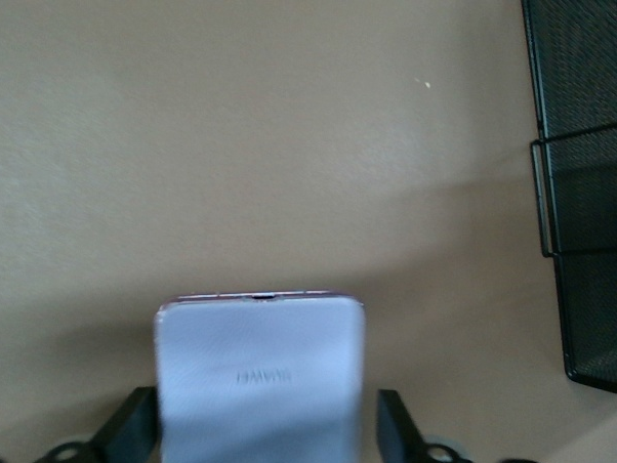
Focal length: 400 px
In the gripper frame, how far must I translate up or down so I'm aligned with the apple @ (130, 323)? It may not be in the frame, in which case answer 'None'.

None

